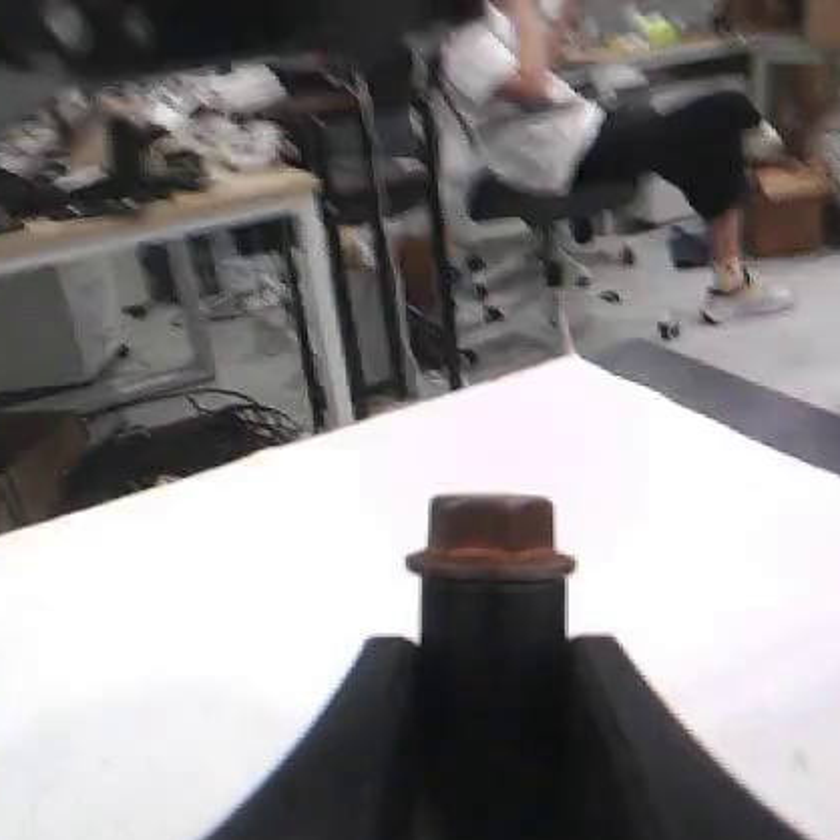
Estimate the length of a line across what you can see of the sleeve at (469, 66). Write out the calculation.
True span ≈ 14.1 cm
Endpoints: (451, 85), (498, 39)
Apparent span = √((498 − 451)² + (85 − 39)²) = 66 px
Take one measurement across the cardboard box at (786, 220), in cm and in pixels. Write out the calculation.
True span ≈ 28.1 cm
Endpoints: (780, 256), (797, 163)
Apparent span = √((797 − 780)² + (256 − 163)²) = 95 px
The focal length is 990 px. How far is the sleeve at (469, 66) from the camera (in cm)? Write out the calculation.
Depth = focal length × true span / apparent span = 990 × 14.1 / 66 = 211.5 cm
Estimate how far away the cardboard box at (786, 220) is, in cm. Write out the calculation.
Depth = focal length × true span / apparent span = 990 × 28.1 / 95 = 292.8 cm
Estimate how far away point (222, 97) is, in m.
1.84
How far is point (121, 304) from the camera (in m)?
3.25
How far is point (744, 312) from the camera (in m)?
2.69
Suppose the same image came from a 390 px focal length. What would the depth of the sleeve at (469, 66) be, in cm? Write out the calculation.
Depth = focal length × true span / apparent span = 390 × 14.1 / 66 = 83.3 cm
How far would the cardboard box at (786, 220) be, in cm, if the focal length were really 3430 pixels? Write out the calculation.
Depth = focal length × true span / apparent span = 3430 × 28.1 / 95 = 1014.6 cm
